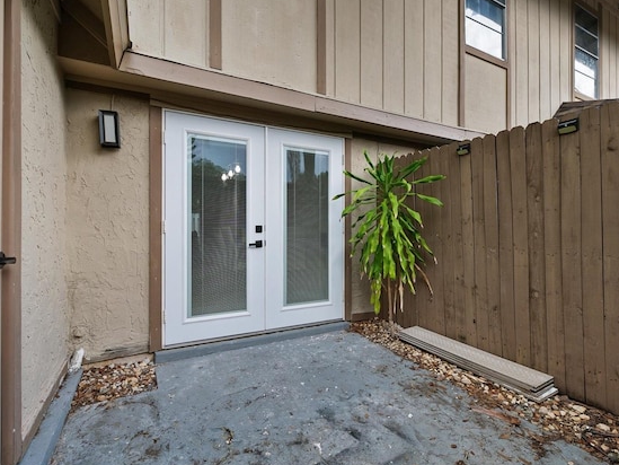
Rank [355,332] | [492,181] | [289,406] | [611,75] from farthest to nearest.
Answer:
1. [611,75]
2. [355,332]
3. [492,181]
4. [289,406]

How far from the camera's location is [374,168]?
3374 millimetres

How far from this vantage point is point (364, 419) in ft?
6.16

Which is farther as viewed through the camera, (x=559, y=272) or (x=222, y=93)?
(x=222, y=93)

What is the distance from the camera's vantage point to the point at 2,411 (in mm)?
1408

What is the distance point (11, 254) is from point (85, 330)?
52.4 inches

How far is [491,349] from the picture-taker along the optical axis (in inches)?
102

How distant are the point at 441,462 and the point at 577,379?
49.4 inches

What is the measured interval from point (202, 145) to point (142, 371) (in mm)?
2013

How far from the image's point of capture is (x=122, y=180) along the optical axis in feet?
8.62

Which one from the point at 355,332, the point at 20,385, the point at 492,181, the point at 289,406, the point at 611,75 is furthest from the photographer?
the point at 611,75

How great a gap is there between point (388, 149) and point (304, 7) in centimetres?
183

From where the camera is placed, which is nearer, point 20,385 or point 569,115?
point 20,385

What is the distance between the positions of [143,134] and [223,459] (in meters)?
2.52

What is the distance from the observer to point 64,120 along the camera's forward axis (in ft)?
8.04

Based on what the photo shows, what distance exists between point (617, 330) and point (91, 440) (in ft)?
10.3

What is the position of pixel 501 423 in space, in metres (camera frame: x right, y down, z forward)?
(1.14, 1.14, 1.82)

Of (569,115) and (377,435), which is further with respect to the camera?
(569,115)

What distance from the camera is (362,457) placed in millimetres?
1567

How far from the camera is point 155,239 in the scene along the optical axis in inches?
107

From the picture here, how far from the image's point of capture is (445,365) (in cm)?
262

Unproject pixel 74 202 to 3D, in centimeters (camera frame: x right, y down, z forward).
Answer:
(-190, -24, 250)

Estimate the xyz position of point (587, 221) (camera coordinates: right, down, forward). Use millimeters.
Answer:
(1806, -69, 1978)
